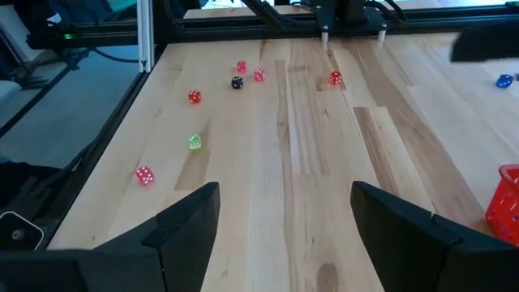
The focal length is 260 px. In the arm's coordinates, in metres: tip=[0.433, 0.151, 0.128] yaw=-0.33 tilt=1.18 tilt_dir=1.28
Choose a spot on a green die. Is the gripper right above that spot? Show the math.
Green die: at (195, 141)
Going straight down, the gripper lands: below the picture
Gap right in the picture ≈ -0.104 m
Gap up in the picture ≈ 0.164 m
Picture right, in the arm's axes = (cos(yaw), sin(yaw)) = (cos(-0.33), sin(-0.33)) = (0.946, -0.324)
Picture up, in the arm's axes = (-sin(yaw), cos(yaw)) = (0.324, 0.946)
Move = gap right × picture right + gap up × picture up = -0.104 × (0.946, -0.324) + 0.164 × (0.324, 0.946) = (-0.045, 0.189) m
Target = tip + move = (0.433, 0.151) + (-0.045, 0.189) = (0.388, 0.340) m
Length of the move = √((-0.045)² + 0.189²) = 0.194 m
Lined up (within 0.02 m)? 0.194 ≥ 0.02, so no
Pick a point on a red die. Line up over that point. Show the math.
Red die: at (143, 173)
Going straight down, the gripper lands: below the picture
Gap right in the picture ≈ -0.150 m
Gap up in the picture ≈ 0.114 m
Picture right, in the arm's axes = (cos(yaw), sin(yaw)) = (cos(-0.33), sin(-0.33)) = (0.946, -0.324)
Picture up, in the arm's axes = (-sin(yaw), cos(yaw)) = (0.324, 0.946)
Move = gap right × picture right + gap up × picture up = -0.150 × (0.946, -0.324) + 0.114 × (0.324, 0.946) = (-0.105, 0.156) m
Target = tip + move = (0.433, 0.151) + (-0.105, 0.156) = (0.328, 0.307) m
Length of the move = √((-0.105)² + 0.156²) = 0.188 m
Lined up before the move (within 0.02 m)? 0.188 ≥ 0.02, so no
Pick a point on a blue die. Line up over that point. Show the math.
Blue die: at (505, 79)
Going straight down, the gripper lands: below the picture
Gap right in the picture ≈ 0.317 m
Gap up in the picture ≈ 0.263 m
Picture right, in the arm's axes = (cos(yaw), sin(yaw)) = (cos(-0.33), sin(-0.33)) = (0.946, -0.324)
Picture up, in the arm's axes = (-sin(yaw), cos(yaw)) = (0.324, 0.946)
Move = gap right × picture right + gap up × picture up = 0.317 × (0.946, -0.324) + 0.263 × (0.324, 0.946) = (0.385, 0.146) m
Target = tip + move = (0.433, 0.151) + (0.385, 0.146) = (0.818, 0.297) m
Length of the move = √(0.385² + 0.146²) = 0.412 m
Lined up before the move (within 0.02 m)? 0.412 ≥ 0.02, so no
